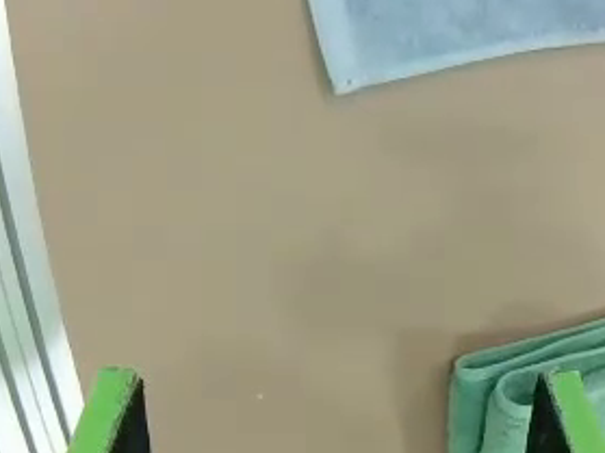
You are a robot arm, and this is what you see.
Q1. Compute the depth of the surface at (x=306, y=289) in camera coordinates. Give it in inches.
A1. About 16.8 inches.

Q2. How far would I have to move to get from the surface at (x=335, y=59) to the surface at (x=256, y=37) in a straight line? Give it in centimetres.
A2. Straight line: 4.2 centimetres.

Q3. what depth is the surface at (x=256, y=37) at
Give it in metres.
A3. About 0.388 metres from the camera.

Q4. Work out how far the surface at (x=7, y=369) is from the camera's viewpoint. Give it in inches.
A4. About 21.3 inches from the camera.

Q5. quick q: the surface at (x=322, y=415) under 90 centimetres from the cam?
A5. yes

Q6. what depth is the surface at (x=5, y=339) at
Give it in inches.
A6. It's about 21.1 inches away.

